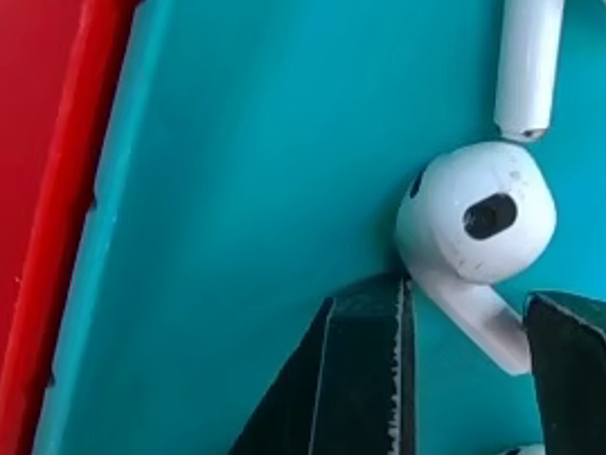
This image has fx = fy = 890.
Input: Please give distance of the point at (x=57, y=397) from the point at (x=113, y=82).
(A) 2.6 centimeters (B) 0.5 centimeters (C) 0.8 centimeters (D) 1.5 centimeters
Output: A
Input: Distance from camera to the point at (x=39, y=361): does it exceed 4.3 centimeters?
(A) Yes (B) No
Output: A
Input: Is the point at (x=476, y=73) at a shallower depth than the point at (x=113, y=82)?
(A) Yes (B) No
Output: B
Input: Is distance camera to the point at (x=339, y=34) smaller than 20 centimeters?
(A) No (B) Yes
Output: B
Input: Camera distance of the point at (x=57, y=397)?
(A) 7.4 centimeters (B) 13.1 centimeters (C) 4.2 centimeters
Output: A
